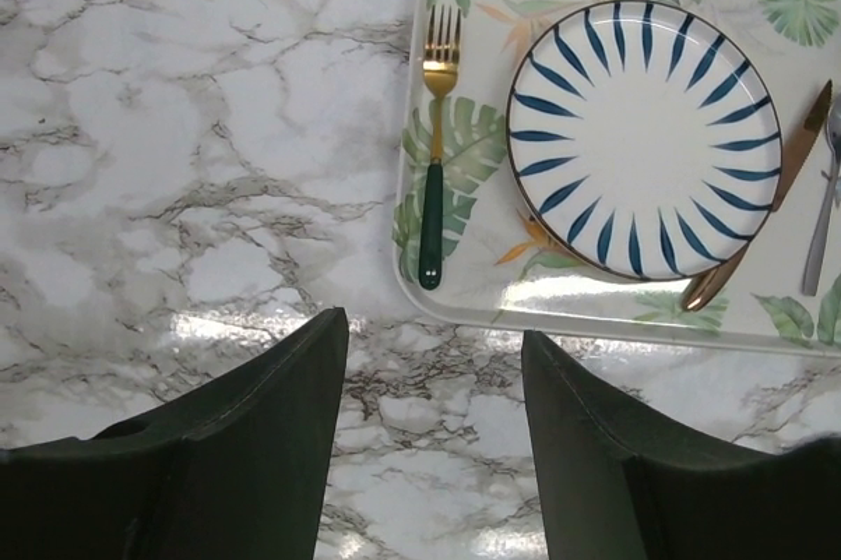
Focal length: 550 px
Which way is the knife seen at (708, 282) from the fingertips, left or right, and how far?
18.8cm to the right.

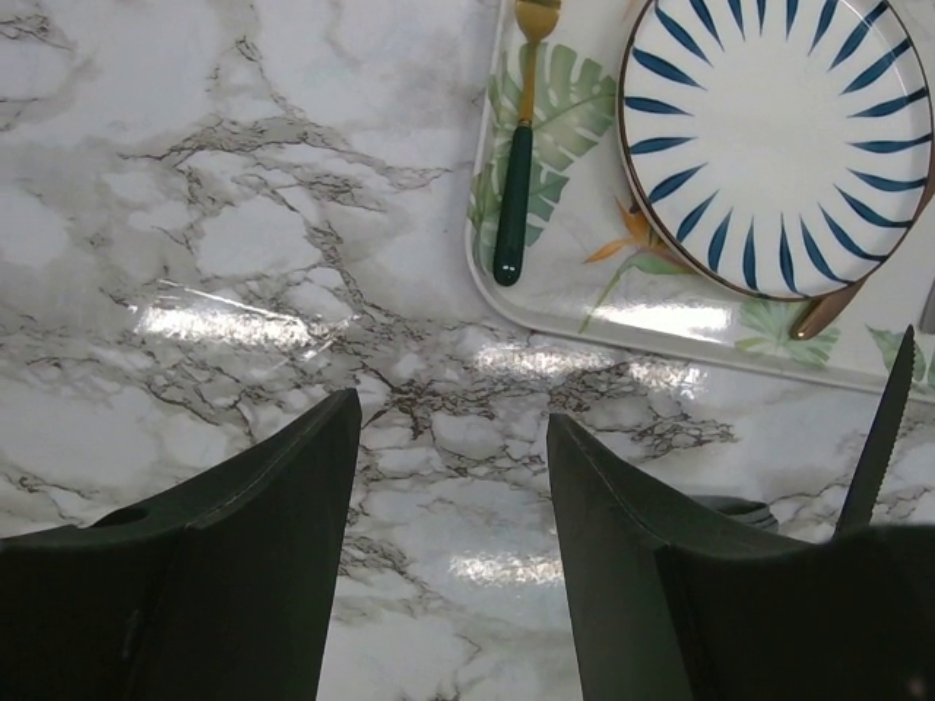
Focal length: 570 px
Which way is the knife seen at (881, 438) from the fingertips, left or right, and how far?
17.7cm to the right.

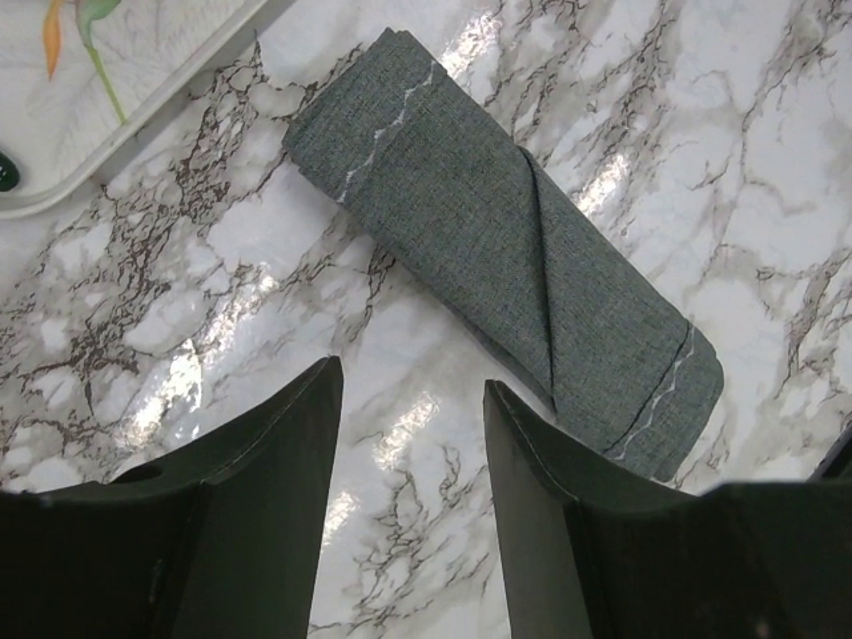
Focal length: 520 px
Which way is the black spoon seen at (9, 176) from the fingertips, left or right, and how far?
16.9cm to the left.

